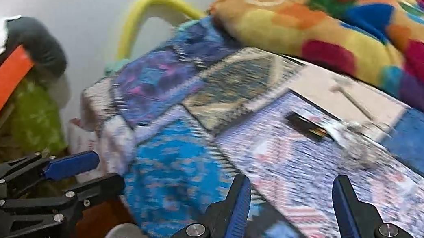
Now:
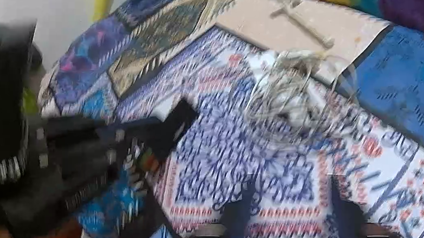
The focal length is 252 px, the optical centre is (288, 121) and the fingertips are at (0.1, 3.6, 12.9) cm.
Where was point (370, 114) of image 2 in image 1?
[397, 160]
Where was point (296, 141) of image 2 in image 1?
[361, 172]
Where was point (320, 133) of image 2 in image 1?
[373, 168]
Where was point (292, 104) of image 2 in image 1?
[357, 153]
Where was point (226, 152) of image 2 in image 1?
[322, 178]
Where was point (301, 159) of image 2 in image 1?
[364, 181]
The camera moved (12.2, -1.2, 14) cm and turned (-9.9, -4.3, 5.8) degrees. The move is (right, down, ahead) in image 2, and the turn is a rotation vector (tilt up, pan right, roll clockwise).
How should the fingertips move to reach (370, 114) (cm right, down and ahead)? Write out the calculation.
In image 1: (397, 160)
Lens distortion: too large to triangulate
Depth ≈ 18.0 cm
Right of the camera ≈ 6.1 cm
Down from the camera ≈ -0.5 cm
Offset = (right, down, depth) − fingertips = (6.1, -0.5, 18.0) − (0.1, 3.6, 12.9) = (6.0, -4.1, 5.1) cm
Is that point where the fingertips would close? no
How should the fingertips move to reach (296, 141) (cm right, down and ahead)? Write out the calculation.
In image 1: (361, 172)
Lens distortion: too large to triangulate
Depth ≈ 18.3 cm
Right of the camera = (x − centre x) × depth / focal length = (296 − 288) × 18.3 / 252 = 0.6 cm
Down from the camera = (y − centre y) × depth / focal length = (141 − 121) × 18.3 / 252 = 1.5 cm
Offset = (right, down, depth) − fingertips = (0.6, 1.5, 18.3) − (0.1, 3.6, 12.9) = (0.5, -2.1, 5.4) cm
Is that point where the fingertips would close? no
